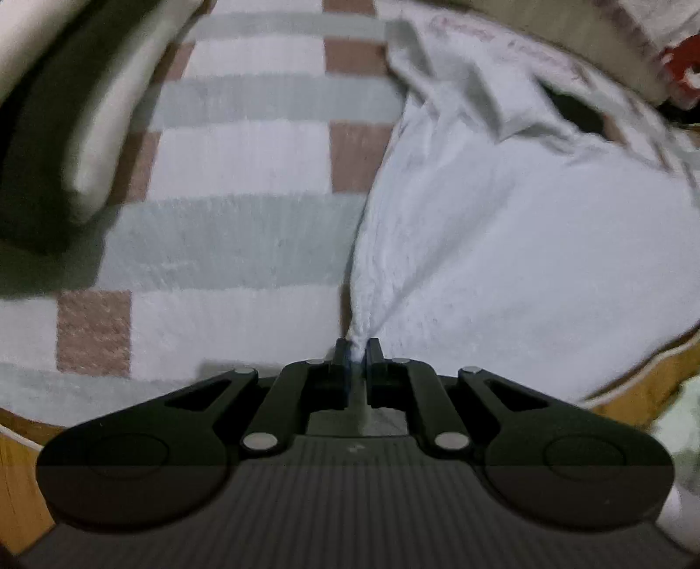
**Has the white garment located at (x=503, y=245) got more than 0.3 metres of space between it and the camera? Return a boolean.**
False

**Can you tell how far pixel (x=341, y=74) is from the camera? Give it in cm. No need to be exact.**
That's 26 centimetres.

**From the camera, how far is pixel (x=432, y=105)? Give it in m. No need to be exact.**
It's roughly 0.25 metres from the lens.

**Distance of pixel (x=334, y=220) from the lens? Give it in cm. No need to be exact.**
I'd estimate 21 centimetres.

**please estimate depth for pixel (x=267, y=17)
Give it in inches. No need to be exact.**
That's 11 inches.

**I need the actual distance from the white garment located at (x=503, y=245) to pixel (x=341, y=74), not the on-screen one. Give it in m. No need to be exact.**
I get 0.21 metres.

